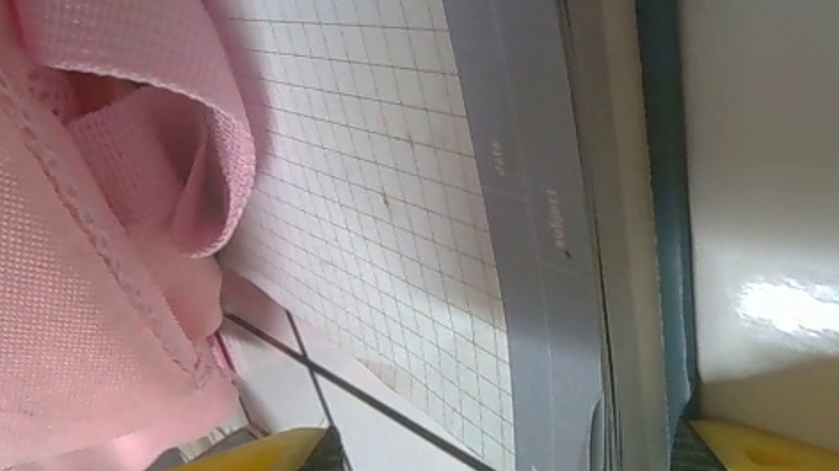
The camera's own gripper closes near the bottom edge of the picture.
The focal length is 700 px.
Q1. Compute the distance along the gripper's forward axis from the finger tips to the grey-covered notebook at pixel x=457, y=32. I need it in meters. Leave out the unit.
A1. 0.015

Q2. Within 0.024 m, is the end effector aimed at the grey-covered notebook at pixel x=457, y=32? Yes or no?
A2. No

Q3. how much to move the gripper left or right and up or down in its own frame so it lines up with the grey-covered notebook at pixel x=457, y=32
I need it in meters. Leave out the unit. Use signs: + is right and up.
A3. -0.006, 0.053

